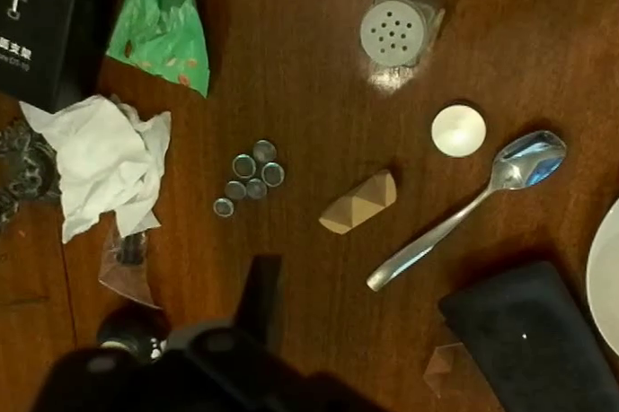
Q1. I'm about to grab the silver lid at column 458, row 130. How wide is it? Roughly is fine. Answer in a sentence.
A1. I'd say 4 centimetres.

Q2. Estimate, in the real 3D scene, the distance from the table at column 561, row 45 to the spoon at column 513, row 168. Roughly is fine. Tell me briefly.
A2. Around 10 centimetres.

